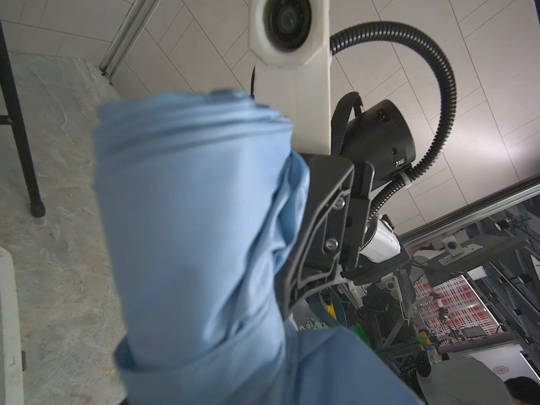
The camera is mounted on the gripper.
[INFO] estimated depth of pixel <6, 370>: 244 mm
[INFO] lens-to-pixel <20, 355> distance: 259 mm
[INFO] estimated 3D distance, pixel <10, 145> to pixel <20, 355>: 352 mm
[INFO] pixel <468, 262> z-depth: 655 mm
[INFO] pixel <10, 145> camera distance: 413 mm
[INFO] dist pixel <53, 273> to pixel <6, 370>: 156 mm
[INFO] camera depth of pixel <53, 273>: 371 mm
